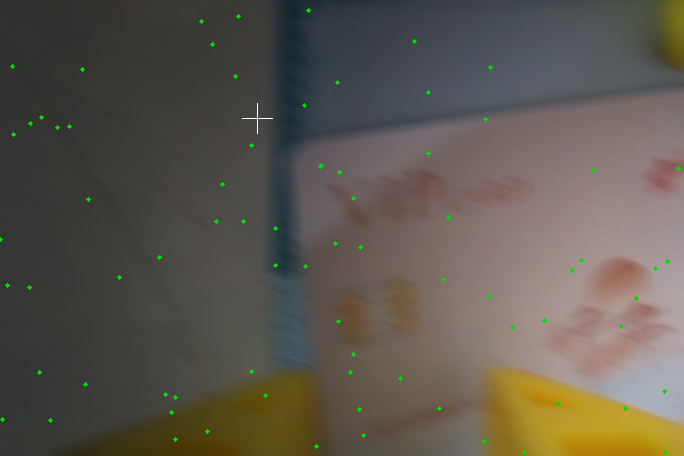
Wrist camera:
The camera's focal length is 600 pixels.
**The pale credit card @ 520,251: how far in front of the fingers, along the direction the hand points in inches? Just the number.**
0.6

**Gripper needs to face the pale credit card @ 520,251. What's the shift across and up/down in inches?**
right by 0.8, up by 0.7

